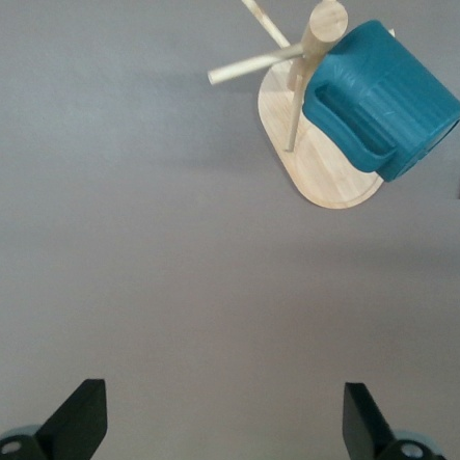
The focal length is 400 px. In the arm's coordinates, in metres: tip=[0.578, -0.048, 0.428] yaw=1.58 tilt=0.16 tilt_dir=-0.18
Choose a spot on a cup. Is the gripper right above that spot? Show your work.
Cup: pixel (388, 99)
Going straight down, the gripper lands at: (253, 224)
Offset right in the image ≈ 0.104 m
Offset up in the image ≈ 0.136 m
Image right, in the arm's axes = (cos(yaw), sin(yaw)) = (cos(1.58), sin(1.58)) = (-0.009, 1.000)
Image up, in the arm's axes = (-sin(yaw), cos(yaw)) = (-1.000, -0.009)
Move = offset right × image right + offset up × image up = 0.104 × (-0.009, 1.000) + 0.136 × (-1.000, -0.009) = (-0.137, 0.103) m
Goal = tip + move = (0.578, -0.048) + (-0.137, 0.103) = (0.441, 0.055) m
Length of the move = √((-0.137)² + 0.103²) = 0.171 m
Lined up (within 0.02 m)? 0.171 ≥ 0.02, so no
